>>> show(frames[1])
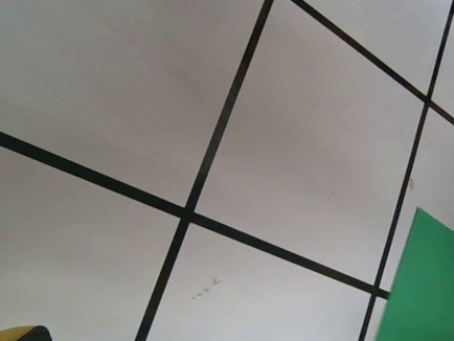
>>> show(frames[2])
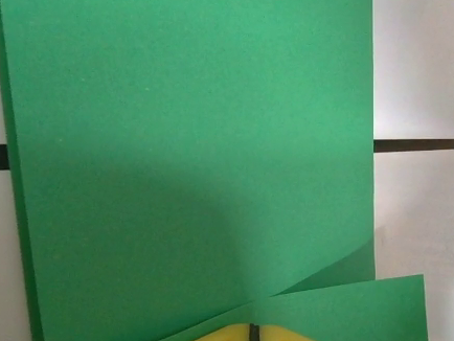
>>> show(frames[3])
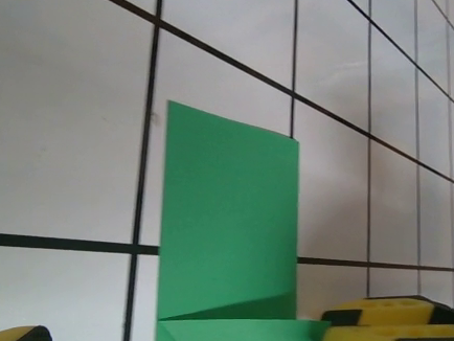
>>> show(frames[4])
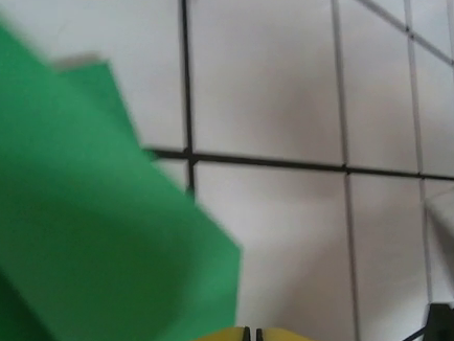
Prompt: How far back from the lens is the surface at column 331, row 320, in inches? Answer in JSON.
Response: {"value_in": 7.2}

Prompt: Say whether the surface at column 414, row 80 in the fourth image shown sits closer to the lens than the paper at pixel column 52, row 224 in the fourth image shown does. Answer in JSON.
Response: {"value": false}

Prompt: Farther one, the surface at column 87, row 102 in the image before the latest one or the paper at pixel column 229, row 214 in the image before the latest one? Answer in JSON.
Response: {"value": "paper at pixel column 229, row 214 in the image before the latest one"}

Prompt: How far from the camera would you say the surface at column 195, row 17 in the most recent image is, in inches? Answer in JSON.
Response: {"value_in": 5.8}

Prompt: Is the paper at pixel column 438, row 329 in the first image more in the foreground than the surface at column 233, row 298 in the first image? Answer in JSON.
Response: {"value": false}

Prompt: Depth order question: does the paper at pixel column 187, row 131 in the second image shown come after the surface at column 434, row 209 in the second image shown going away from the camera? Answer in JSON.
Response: {"value": false}

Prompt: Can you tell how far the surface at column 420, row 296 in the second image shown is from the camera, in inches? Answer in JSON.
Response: {"value_in": 5.0}

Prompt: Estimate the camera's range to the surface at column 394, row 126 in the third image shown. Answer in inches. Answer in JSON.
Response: {"value_in": 14.1}

